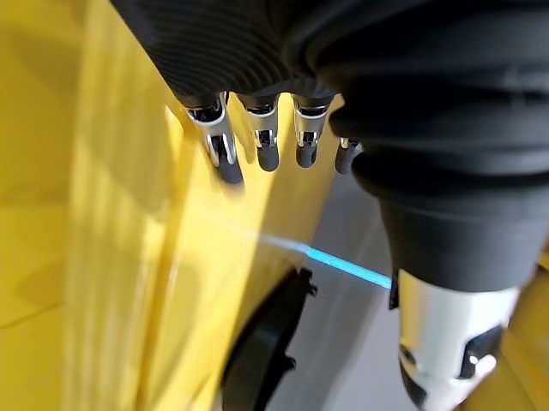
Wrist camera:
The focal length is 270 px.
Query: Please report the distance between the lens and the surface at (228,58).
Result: Its depth is about 72 millimeters.
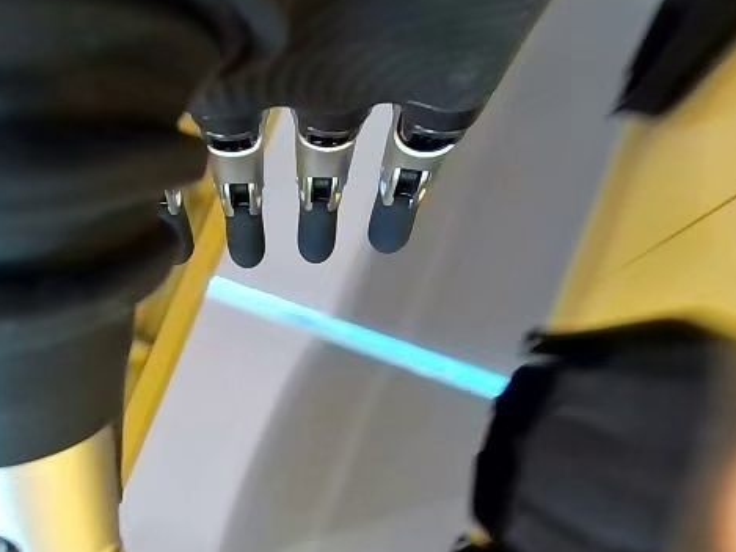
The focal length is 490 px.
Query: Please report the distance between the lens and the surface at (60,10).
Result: Its depth is about 41 millimeters.
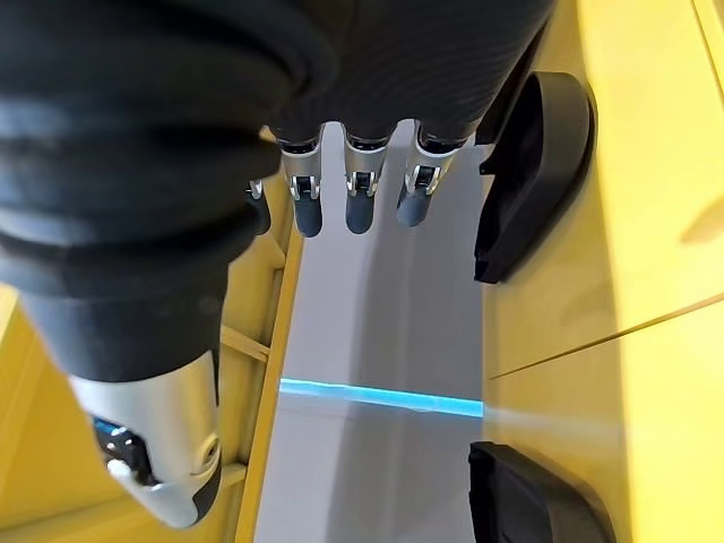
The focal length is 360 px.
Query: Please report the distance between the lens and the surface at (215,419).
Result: Its depth is about 83 millimeters.
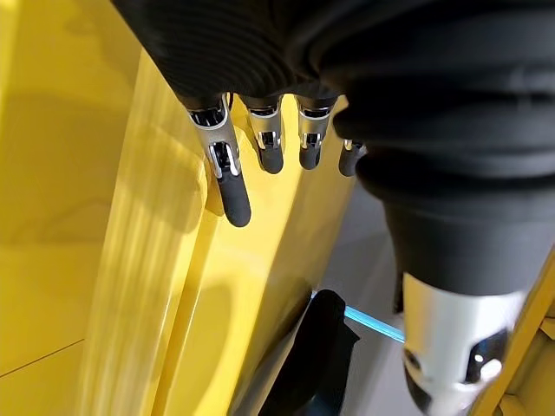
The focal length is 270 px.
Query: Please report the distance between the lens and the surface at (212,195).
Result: Its depth is about 130 millimeters.
